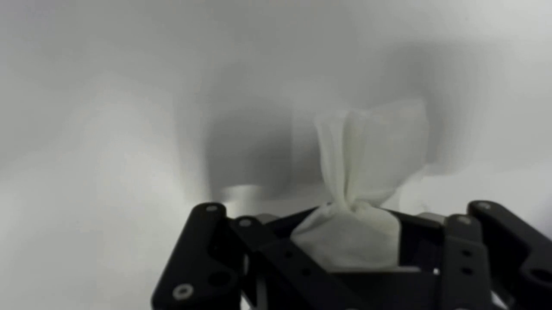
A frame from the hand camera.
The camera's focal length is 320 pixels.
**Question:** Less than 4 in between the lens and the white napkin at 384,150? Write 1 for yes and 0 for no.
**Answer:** 0

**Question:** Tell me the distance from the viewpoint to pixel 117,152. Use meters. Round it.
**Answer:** 0.14 m or so.

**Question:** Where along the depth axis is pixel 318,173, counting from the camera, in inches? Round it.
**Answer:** Around 6 in.

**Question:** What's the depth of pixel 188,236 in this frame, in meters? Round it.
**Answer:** Maybe 0.10 m.

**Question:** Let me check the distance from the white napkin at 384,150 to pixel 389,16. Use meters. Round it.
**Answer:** Best guess: 0.06 m.

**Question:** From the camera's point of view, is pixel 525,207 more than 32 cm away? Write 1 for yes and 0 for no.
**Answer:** 0

